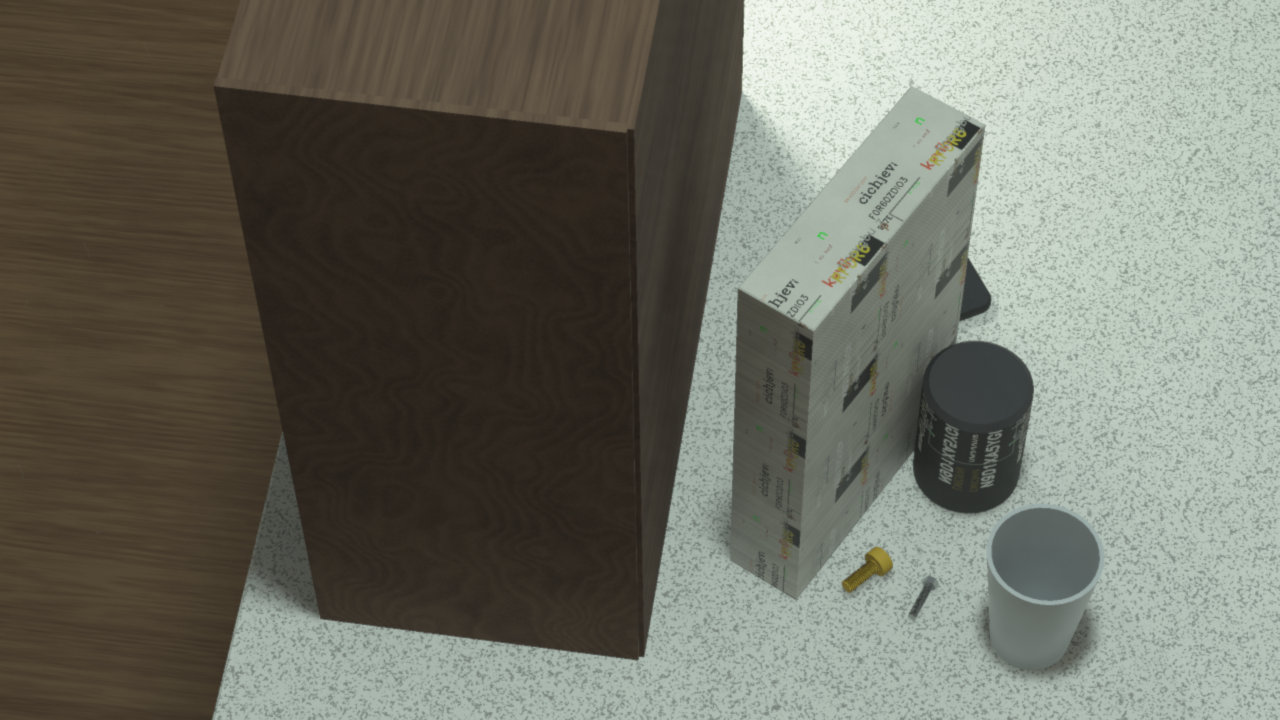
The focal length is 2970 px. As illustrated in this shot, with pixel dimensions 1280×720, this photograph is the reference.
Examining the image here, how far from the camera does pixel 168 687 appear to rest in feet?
8.912

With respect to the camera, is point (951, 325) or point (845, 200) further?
point (951, 325)

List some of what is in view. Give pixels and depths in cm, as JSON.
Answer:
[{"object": "can", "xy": [972, 426], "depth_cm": 196.0}]

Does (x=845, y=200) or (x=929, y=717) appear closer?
(x=845, y=200)

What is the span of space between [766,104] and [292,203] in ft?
2.316

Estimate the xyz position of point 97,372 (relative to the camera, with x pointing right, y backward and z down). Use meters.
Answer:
(-0.532, -2.915, 0.012)

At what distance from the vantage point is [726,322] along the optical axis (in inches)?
84.33

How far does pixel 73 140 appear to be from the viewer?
3.081m

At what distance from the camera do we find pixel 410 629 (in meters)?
1.999

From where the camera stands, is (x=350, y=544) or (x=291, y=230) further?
(x=350, y=544)

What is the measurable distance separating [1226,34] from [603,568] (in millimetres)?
729

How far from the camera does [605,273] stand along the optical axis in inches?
64.13

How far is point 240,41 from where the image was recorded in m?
1.563

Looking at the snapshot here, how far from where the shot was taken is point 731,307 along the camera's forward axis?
215.0cm

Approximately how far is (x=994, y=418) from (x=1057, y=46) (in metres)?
0.437

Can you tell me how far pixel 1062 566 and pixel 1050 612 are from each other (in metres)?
0.074

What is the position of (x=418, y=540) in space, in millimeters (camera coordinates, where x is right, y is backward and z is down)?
(-141, -1899, 115)

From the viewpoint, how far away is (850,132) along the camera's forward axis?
7.350ft
